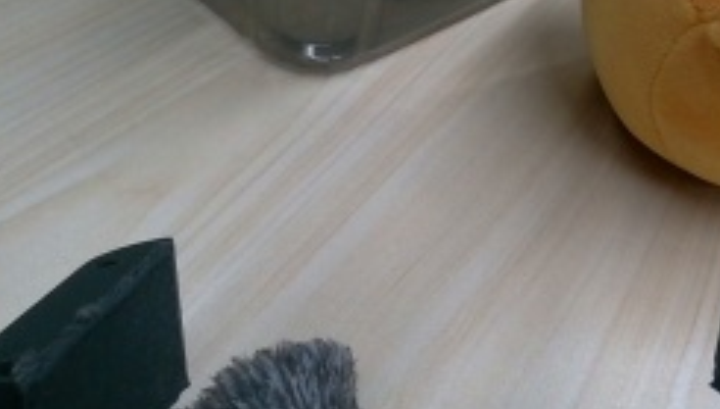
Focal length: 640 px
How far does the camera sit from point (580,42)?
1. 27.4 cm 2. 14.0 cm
1.
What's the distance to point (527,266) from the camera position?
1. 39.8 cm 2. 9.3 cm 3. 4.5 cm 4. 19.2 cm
4.
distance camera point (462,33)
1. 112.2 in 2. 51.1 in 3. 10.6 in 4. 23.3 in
3.
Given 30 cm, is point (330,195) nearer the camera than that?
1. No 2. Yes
2.
